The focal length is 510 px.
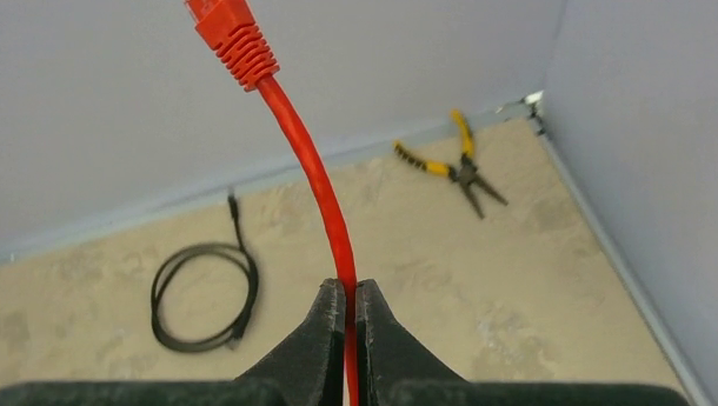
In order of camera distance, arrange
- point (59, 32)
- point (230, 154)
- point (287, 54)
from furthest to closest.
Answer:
point (230, 154)
point (287, 54)
point (59, 32)

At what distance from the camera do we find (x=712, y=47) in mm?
371

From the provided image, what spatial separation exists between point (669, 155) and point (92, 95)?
1.806ft

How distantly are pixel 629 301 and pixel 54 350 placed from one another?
24.85 inches

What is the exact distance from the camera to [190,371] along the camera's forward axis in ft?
1.757

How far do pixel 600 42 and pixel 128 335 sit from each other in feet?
1.937

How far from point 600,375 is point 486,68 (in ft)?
1.199

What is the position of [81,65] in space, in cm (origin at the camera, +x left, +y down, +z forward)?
(26.5, -13.1, 49.2)

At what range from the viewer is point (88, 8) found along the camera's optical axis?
45.3 cm

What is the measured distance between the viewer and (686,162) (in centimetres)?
42.8

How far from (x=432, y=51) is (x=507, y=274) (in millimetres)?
261

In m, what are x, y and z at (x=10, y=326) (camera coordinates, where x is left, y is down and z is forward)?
(0.416, 0.147, 0.593)

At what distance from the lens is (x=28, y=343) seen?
1.897 ft

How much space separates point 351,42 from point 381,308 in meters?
0.473

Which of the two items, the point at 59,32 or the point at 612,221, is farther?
the point at 612,221

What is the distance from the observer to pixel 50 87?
502 millimetres

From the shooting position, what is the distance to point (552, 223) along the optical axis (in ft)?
1.904

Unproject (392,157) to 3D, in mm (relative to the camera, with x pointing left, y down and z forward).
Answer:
(-43, -58, 661)

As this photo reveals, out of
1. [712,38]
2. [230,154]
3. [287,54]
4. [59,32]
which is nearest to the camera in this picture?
[712,38]

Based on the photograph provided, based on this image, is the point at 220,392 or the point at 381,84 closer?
the point at 220,392

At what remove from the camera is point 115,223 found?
2.161 feet

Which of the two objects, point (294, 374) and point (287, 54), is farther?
point (287, 54)

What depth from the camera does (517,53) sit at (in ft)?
2.018
